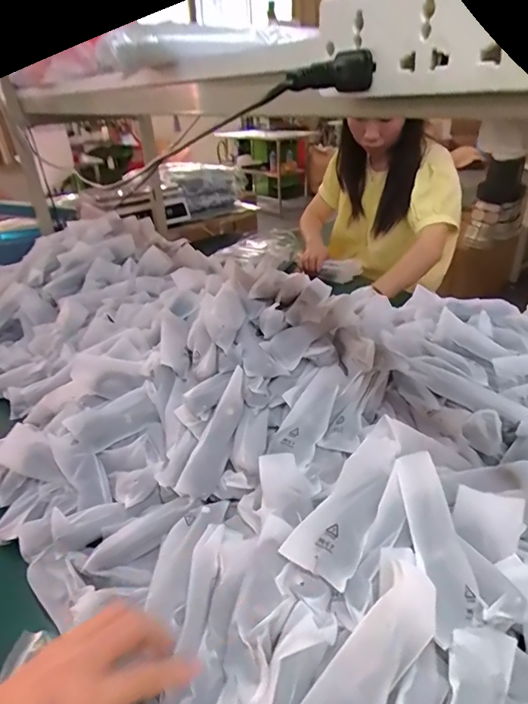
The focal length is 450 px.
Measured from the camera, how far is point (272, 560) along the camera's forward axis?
1.336 ft

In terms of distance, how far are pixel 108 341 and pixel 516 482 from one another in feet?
1.961

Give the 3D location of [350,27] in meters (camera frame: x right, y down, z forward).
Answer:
(0.046, -0.173, 0.241)

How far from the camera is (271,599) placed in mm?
393

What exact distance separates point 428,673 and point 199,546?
0.217 meters

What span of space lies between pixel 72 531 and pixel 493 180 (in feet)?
1.735

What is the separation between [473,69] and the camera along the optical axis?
19.9cm

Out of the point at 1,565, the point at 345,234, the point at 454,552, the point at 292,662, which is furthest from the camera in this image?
the point at 345,234

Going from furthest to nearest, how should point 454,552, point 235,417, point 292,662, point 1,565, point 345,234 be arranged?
point 345,234
point 1,565
point 235,417
point 454,552
point 292,662

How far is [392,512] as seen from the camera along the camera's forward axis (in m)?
0.417

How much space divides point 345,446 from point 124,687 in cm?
30.7

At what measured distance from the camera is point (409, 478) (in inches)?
17.04

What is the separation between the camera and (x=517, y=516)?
0.408 meters

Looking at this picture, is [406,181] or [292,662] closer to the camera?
[292,662]

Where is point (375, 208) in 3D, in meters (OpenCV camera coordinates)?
(0.299, -0.385, 1.215)

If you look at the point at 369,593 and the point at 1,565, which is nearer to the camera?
the point at 369,593

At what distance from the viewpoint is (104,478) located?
22.77 inches

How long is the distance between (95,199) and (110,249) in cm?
57.4

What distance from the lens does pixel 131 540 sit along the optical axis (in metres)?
0.482

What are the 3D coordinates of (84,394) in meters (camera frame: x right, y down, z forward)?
(-0.243, 0.057, 0.614)

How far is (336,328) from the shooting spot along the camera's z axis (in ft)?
2.163

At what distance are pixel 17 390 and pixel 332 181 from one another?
1.038 m

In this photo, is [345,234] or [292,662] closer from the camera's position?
[292,662]
